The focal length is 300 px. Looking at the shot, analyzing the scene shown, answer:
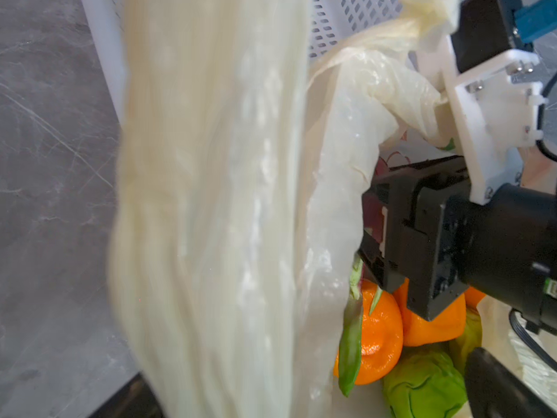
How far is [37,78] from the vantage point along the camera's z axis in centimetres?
30.4

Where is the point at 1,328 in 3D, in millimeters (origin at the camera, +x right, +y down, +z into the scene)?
(-201, 82, 262)

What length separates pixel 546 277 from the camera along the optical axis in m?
0.112

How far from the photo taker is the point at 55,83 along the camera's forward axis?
304 mm

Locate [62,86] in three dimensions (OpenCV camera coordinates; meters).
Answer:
(-0.192, -0.106, 0.304)

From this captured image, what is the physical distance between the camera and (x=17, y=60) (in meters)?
0.306

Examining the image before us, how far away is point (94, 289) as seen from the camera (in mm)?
271

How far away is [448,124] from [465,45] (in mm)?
34

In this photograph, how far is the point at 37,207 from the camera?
0.281 metres

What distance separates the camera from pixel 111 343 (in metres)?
0.264

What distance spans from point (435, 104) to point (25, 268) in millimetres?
317

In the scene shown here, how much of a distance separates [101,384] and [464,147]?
0.296 metres

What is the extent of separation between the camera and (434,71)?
135mm

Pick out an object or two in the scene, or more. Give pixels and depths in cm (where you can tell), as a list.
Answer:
- lumpy green fruit [423,400]: 21.8 cm
- dragon fruit [373,216]

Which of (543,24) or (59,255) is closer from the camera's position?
(543,24)

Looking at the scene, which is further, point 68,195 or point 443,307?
point 68,195

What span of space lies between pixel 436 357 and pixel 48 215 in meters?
0.336

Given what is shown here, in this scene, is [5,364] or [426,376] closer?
[426,376]
